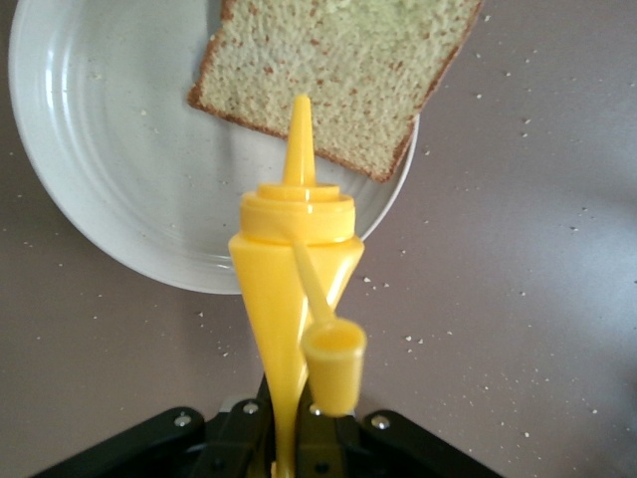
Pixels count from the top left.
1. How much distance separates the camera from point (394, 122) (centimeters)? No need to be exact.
20 centimeters
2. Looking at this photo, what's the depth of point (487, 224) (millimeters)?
289 millimeters
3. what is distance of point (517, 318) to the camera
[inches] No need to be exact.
13 inches
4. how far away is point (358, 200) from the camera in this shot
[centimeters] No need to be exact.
25 centimeters
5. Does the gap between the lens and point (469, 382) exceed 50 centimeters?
No
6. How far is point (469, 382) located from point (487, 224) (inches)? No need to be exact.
7 inches
